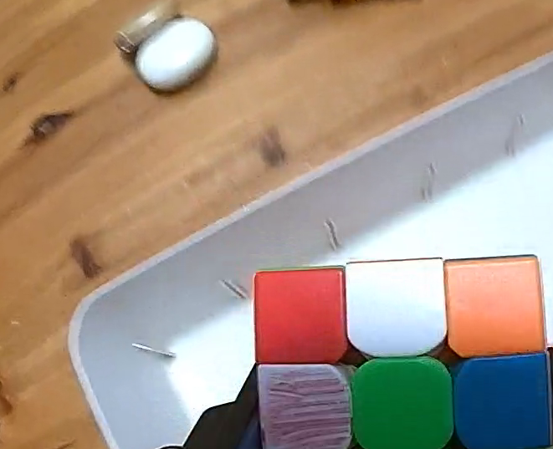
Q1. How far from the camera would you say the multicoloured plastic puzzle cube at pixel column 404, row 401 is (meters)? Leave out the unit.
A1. 0.076

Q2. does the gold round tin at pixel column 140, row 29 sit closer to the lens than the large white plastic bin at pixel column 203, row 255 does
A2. no

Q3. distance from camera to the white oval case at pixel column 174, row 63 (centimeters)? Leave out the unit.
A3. 31.3

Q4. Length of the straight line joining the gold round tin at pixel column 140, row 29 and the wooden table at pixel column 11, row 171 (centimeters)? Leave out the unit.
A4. 13.7

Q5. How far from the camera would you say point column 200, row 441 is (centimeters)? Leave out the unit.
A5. 7.9

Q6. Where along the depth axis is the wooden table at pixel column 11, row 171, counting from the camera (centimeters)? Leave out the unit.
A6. 33.9

